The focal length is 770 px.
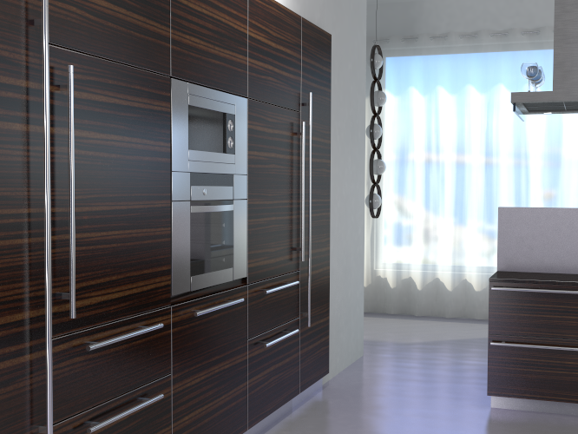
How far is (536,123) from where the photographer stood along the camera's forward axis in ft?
26.1

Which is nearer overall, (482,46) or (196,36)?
(196,36)

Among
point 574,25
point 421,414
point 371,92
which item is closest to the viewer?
point 421,414

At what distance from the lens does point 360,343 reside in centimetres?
645

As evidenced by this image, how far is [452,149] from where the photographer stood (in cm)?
828

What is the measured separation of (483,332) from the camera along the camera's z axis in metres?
7.54

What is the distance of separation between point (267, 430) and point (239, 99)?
1932 millimetres

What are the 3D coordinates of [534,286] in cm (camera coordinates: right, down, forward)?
(154, 44, 476)

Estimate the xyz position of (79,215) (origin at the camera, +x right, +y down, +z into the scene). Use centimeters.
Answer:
(-75, 0, 281)

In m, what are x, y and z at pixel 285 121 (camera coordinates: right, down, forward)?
(-0.02, -0.57, 4.62)

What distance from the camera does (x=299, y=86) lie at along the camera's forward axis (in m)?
4.84

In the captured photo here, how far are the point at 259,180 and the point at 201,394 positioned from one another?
1236 mm

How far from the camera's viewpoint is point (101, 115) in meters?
2.93

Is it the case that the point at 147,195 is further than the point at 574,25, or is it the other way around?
the point at 574,25

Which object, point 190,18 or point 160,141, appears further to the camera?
point 190,18

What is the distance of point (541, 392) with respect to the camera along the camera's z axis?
477cm

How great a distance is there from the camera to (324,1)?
5431 mm

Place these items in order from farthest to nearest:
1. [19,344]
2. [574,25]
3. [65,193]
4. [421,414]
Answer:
[574,25] > [421,414] > [65,193] > [19,344]

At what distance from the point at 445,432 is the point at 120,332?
225 cm

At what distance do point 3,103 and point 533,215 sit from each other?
12.4 feet

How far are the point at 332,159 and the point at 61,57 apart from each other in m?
3.17

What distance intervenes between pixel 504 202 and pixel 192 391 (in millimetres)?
5377

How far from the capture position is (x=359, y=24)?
6255 mm
